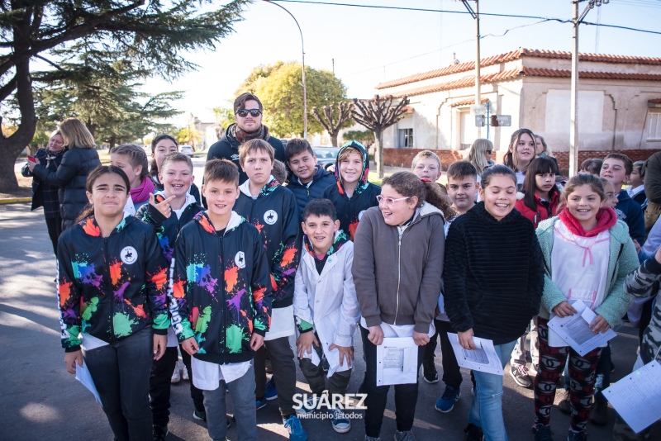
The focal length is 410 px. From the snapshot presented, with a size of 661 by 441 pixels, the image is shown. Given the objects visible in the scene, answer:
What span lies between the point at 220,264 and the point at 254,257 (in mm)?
226

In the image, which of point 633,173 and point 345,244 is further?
point 633,173

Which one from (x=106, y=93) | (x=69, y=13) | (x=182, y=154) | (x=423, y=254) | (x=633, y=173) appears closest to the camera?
(x=423, y=254)

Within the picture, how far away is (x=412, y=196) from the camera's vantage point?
2.69 metres

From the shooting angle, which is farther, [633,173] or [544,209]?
[633,173]

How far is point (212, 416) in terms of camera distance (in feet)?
8.47

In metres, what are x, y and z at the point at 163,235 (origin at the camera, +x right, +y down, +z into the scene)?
(-1.18, 0.11, 2.90)

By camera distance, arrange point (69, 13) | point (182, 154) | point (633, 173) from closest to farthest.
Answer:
point (182, 154)
point (633, 173)
point (69, 13)

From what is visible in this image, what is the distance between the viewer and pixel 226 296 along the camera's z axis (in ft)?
8.23

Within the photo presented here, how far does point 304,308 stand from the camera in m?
3.01

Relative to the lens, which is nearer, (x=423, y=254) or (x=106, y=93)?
(x=423, y=254)

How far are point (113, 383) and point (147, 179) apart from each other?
1.99m

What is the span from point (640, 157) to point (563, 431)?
2183cm

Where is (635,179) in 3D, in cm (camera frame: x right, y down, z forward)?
(359, -48, 483)

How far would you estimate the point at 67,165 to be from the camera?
16.1 feet

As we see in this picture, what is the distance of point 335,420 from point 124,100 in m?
31.5

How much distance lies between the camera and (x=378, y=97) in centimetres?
1895

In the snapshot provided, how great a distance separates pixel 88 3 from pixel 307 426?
17214mm

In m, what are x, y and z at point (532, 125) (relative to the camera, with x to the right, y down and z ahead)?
(8.70, -4.11, 17.70)

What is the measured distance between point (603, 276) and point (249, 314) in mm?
2347

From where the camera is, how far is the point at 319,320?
3000mm

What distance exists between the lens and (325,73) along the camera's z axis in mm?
30922

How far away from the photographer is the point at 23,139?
16375 millimetres
